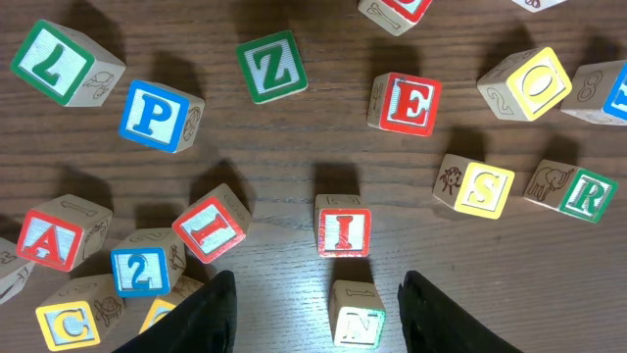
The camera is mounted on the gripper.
Estimate the distance from the camera to the yellow cube near (x=475, y=182). Round it. Answer: The camera is 18 cm from the yellow cube near (x=475, y=182).
how wide would u say the green cube near (x=268, y=57) is
Round it. Answer: Probably around 3 cm.
Say how far the yellow cube near (x=475, y=182) is from the green cube near (x=268, y=57). Round it. Answer: Approximately 13 cm.
How far away from the viewer does the green cube near (x=268, y=57) sit? Round it. Answer: It's roughly 16 cm from the lens.
